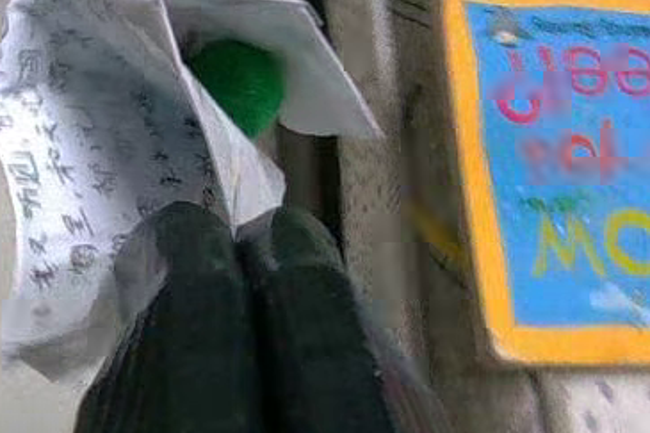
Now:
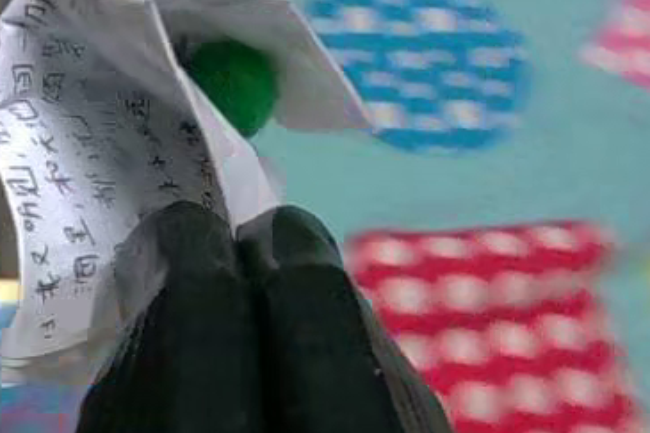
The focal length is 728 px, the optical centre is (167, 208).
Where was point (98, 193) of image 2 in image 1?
moved
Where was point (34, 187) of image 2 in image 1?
moved
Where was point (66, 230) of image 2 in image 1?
moved
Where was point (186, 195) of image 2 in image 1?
moved
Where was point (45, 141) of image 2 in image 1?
moved
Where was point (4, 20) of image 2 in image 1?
moved
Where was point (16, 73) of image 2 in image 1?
moved
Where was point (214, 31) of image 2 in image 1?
moved
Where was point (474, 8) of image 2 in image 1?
out of view
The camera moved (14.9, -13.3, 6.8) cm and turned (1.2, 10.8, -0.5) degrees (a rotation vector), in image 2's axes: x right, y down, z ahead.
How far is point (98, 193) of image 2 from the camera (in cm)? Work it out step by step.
In image 1: it moved, so can't triangulate
Depth ~ 12.7 cm
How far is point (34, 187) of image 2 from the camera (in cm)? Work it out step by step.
In image 1: it moved, so can't triangulate
Depth ~ 12.5 cm
